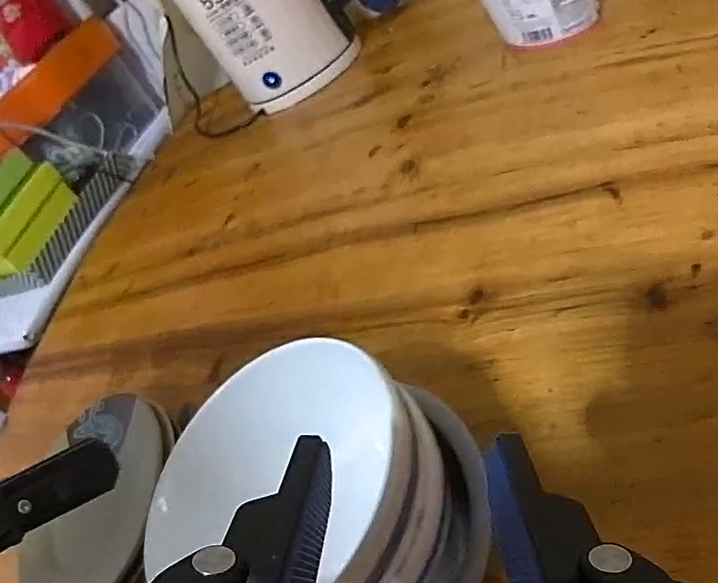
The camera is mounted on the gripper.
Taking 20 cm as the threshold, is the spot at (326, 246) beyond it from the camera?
yep
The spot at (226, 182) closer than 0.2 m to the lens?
nope
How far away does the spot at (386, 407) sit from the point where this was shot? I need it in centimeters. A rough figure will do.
approximately 16 cm
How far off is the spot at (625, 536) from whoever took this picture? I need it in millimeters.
approximately 167 mm
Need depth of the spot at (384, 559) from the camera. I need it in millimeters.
approximately 139 mm
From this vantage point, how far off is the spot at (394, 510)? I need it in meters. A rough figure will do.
approximately 0.14 m
